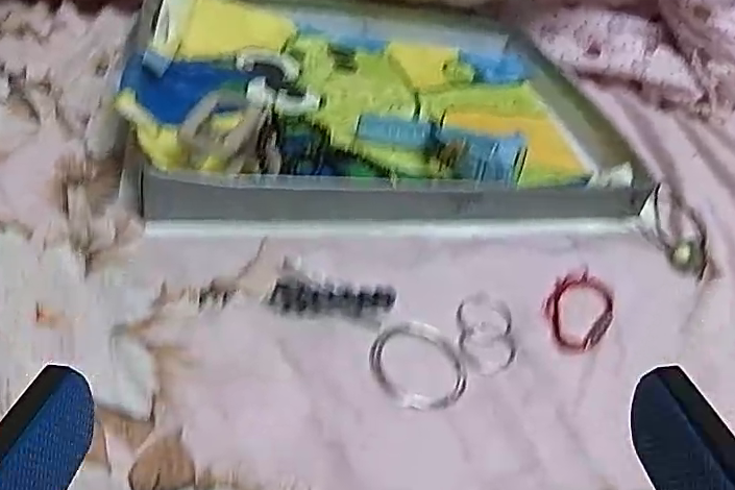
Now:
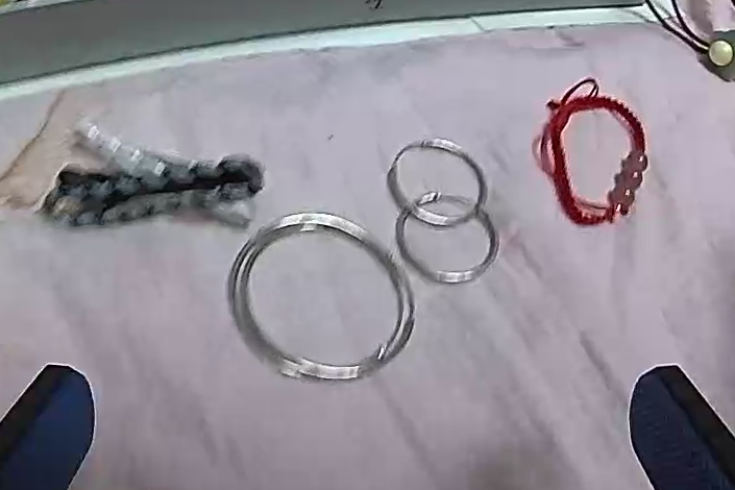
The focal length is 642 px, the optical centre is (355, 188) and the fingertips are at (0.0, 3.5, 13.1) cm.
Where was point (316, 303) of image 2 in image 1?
[415, 370]
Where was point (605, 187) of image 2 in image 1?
[582, 332]
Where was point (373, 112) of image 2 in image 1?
[449, 277]
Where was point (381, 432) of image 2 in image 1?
[445, 435]
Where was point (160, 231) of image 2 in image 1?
[335, 321]
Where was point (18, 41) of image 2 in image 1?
[247, 201]
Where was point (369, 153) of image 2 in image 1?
[446, 299]
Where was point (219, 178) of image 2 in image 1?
[371, 296]
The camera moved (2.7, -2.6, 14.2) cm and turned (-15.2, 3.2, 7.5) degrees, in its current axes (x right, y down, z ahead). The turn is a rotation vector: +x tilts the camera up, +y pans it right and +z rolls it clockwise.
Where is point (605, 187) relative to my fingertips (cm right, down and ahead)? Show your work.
In image 1: (582, 332)
Lens distortion: too large to triangulate
Estimated depth ≈ 19.8 cm
Right of the camera ≈ 8.1 cm
Down from the camera ≈ -0.1 cm
Offset = (right, down, depth) - fingertips = (8.1, -0.1, 19.8) - (0.0, 3.5, 13.1) = (8.1, -3.6, 6.7) cm
Between the fingers? no
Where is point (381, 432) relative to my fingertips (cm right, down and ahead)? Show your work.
In image 1: (445, 435)
Lens distortion: significant, but it mostly cancels in the depth
Without the rotation = (445, 435) rotated by (15.2, -3.2, -7.5) degrees = (423, 243)
Parallax in y = 243 - 432 = -189 px
Pixels from centre = 243 - 188 = 55 px
Depth = (focal length × move down - pixels from centre × move ahead) / parallax = (642 × (-2.6) - 55 × 14.2) / (-189) = (-1669.2 - 781) / (-189) = -2450.2 / (-189) = 13.0 cm
Right of the camera ≈ 0.5 cm
Down from the camera ≈ 5.2 cm
Offset = (right, down, depth) - fingertips = (0.5, 5.2, 13.0) - (0.0, 3.5, 13.1) = (0.5, 1.7, -0.1) cm
Between the fingers? maybe
